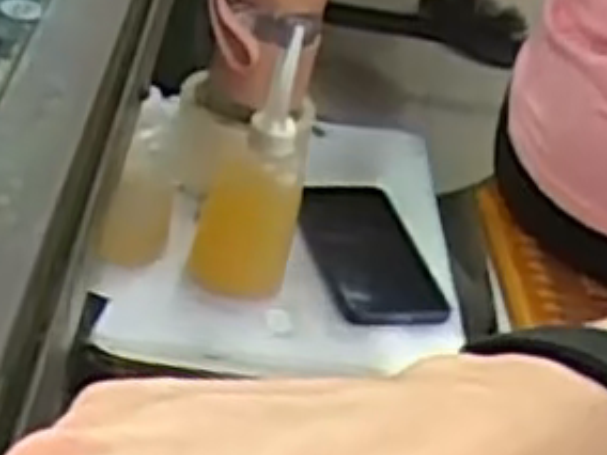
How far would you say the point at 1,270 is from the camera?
416mm

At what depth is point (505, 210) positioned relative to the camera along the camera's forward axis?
1.012 meters

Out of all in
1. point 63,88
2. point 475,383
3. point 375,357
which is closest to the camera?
point 475,383

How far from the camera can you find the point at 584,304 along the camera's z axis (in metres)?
1.018

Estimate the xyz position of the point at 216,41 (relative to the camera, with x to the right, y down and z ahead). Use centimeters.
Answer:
(-6.1, -13.2, 93.6)

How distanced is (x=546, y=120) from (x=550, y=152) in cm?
2.9

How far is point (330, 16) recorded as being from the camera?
2.395m

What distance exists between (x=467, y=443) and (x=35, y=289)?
182 mm

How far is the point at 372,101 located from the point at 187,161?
1.441m

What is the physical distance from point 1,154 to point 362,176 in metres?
0.577

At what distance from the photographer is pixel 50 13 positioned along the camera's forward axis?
574 mm

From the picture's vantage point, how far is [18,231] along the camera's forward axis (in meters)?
0.432

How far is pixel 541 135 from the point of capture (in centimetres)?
95.6

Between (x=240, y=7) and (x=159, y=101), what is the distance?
12.3cm

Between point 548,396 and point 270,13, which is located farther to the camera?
point 270,13

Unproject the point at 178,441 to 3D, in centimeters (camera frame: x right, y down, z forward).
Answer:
(-2.5, 4.2, 26.0)

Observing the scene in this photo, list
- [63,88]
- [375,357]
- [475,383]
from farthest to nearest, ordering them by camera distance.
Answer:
[375,357] → [63,88] → [475,383]

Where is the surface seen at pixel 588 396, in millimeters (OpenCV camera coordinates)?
(64, 38, 300)

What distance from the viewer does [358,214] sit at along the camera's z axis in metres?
1.010

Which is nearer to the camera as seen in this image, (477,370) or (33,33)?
(477,370)

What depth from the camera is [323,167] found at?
3.321ft

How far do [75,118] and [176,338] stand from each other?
0.373 metres

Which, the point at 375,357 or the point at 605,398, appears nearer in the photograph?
the point at 605,398
